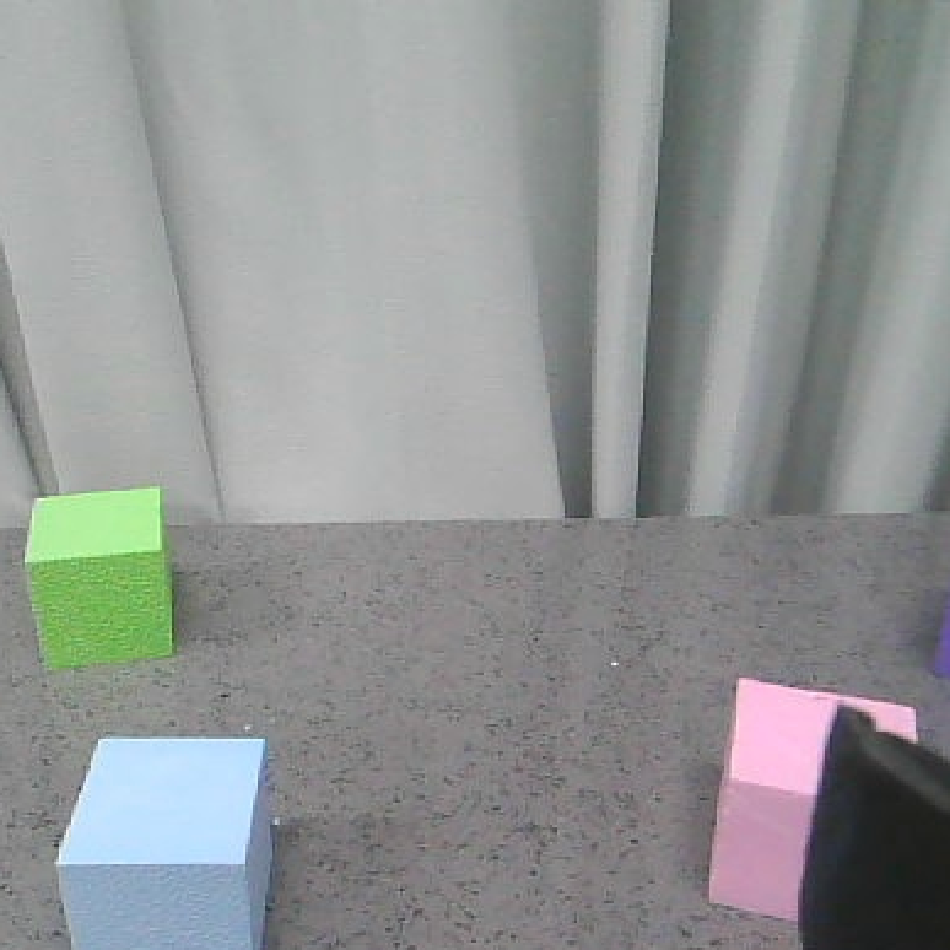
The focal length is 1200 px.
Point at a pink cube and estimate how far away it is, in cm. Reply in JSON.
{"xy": [781, 725], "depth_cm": 43.4}
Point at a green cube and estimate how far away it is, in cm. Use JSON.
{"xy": [99, 565], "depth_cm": 54.5}
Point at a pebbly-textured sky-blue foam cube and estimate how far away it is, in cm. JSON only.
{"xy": [165, 857], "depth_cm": 38.2}
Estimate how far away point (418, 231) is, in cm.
61.4
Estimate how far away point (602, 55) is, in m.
0.577
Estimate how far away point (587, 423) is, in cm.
68.5
